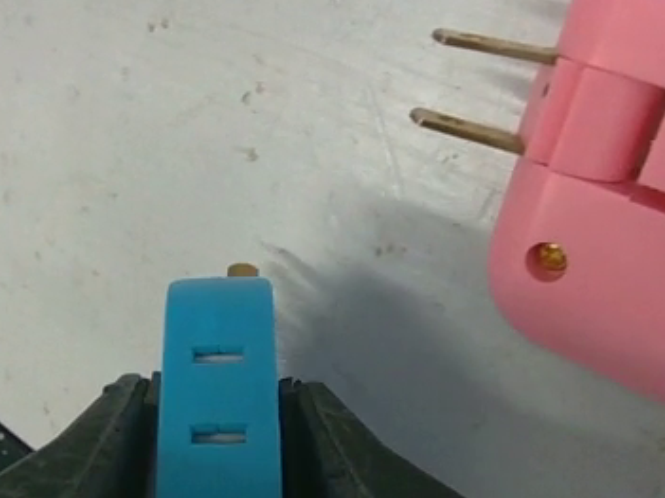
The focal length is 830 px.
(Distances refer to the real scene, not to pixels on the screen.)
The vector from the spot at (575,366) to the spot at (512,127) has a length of 4 centimetres.
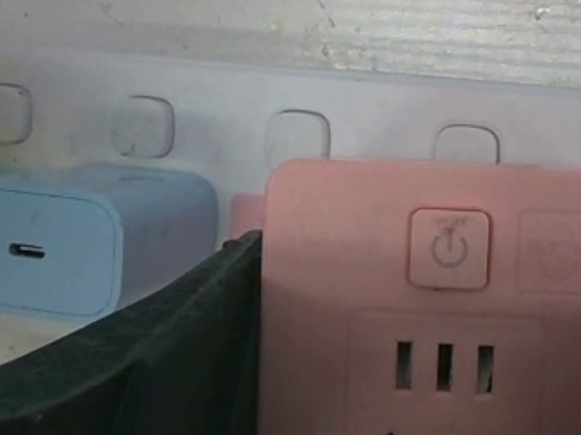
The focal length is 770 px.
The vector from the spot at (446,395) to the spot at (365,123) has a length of 8 centimetres.
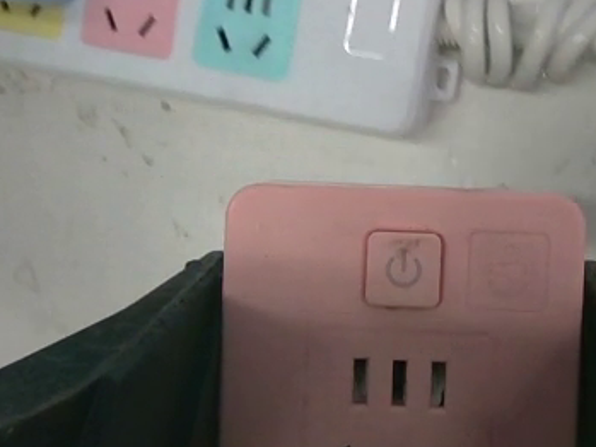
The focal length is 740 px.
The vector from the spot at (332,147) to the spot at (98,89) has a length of 10 centimetres.
